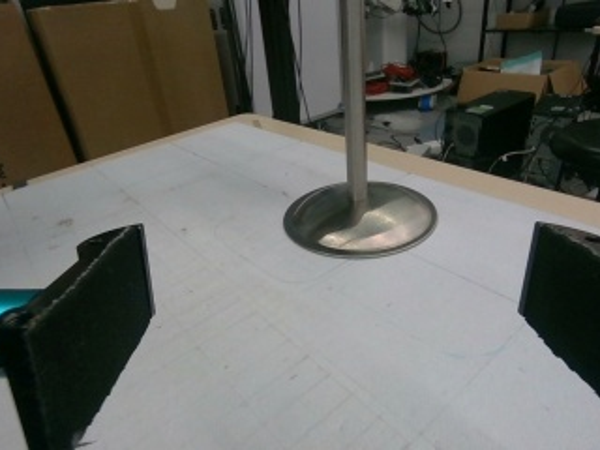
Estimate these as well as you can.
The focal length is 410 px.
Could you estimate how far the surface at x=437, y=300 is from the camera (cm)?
About 28.8 centimetres.
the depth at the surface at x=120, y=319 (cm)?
About 8.0 centimetres.
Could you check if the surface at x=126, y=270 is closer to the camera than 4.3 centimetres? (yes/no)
No.
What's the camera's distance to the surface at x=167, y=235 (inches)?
About 16.1 inches.
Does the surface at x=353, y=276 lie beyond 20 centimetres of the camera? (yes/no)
Yes.
